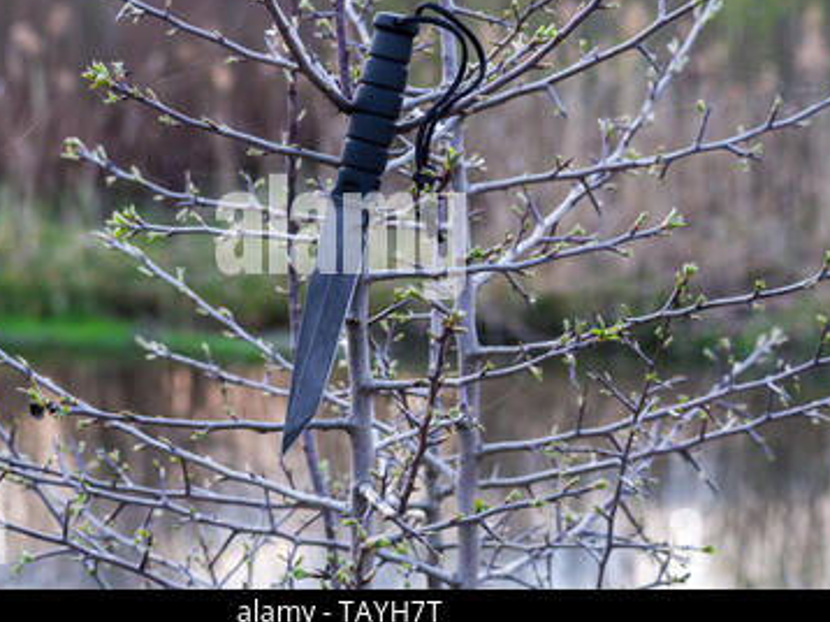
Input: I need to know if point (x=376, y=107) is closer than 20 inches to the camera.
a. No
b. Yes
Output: a
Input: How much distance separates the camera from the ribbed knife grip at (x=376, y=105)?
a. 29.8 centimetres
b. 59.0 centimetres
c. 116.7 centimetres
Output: c
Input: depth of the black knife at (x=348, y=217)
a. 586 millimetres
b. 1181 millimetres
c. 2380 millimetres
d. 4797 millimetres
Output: b
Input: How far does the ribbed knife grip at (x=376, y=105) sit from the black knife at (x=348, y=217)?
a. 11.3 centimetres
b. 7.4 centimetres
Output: b
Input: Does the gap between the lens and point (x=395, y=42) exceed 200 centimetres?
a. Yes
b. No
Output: b
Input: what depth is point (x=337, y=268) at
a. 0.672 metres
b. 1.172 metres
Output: b
